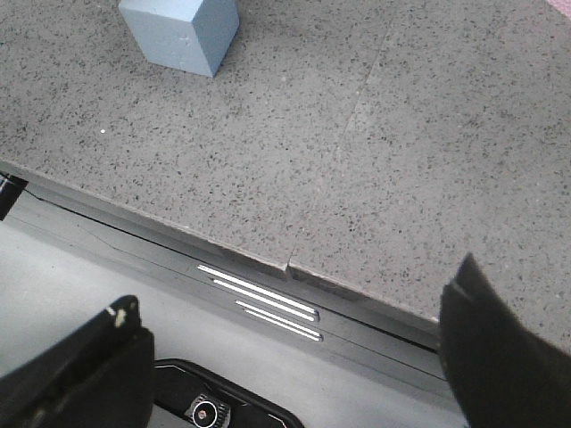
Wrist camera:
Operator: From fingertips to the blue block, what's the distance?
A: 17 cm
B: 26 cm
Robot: B
